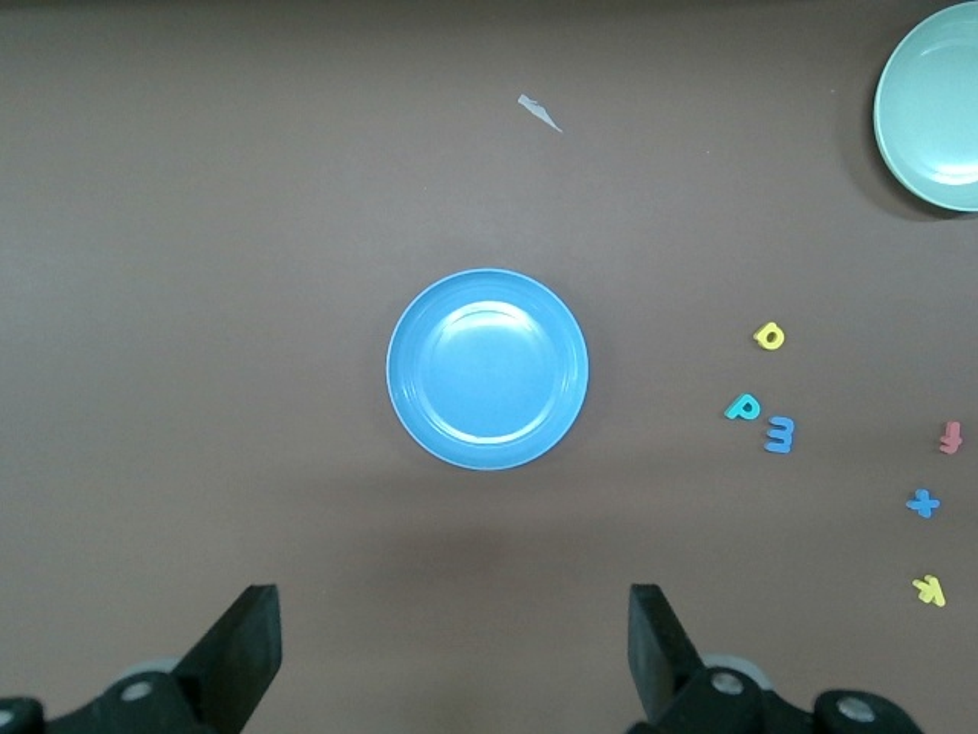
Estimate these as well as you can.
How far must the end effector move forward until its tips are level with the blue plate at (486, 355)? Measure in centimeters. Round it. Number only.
44
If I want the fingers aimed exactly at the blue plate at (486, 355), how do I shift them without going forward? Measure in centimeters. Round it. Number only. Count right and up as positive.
(0, 4)
